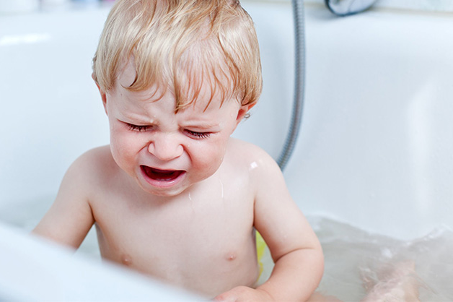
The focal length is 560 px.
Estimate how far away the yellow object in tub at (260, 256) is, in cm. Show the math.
Opposite edges: (256, 231), (259, 278)
Physical size ≈ 8.1 cm
Size in pixels = √((259 − 256)² + (278 − 231)²) = 47 px
Distance from the camera = focal length × physical size ÷ size in pixels = 560 × 8.1 ÷ 47 = 96.5 cm
